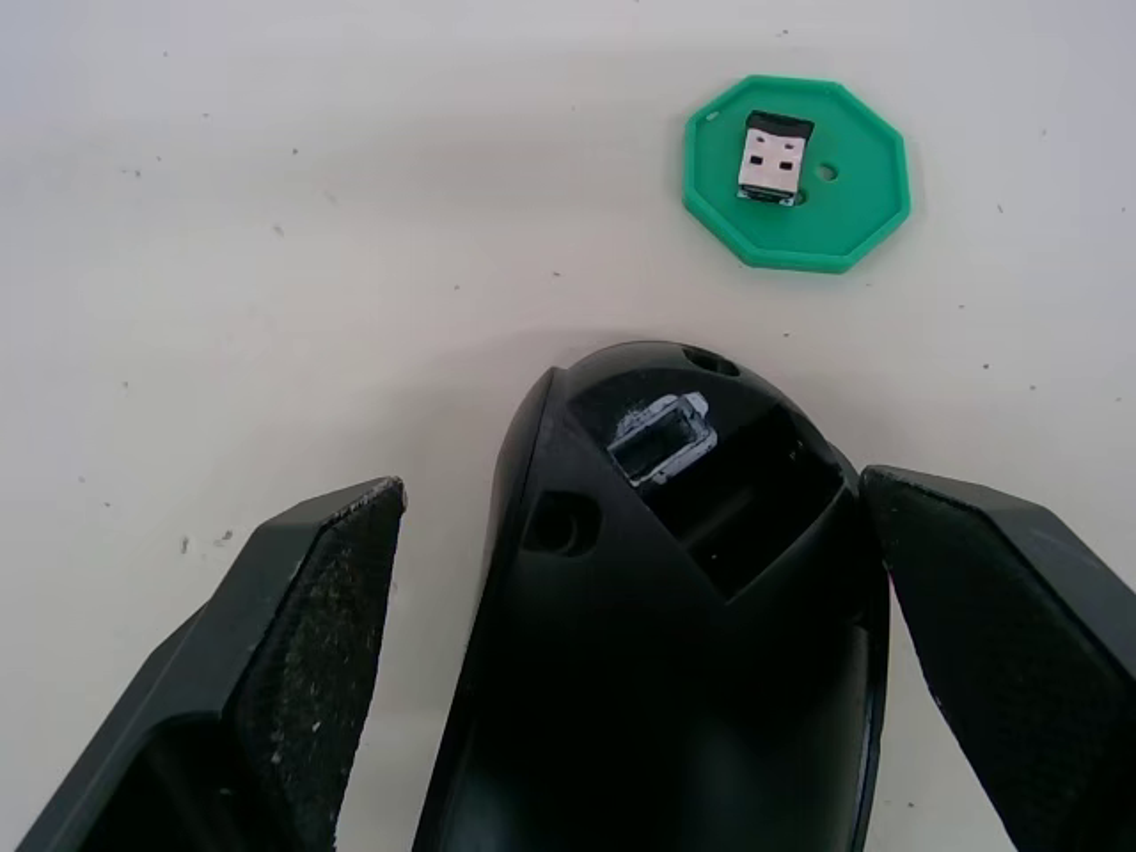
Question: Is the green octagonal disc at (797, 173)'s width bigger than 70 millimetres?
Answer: no

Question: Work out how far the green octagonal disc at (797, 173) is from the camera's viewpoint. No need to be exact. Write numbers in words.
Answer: one hundred thirty-six millimetres

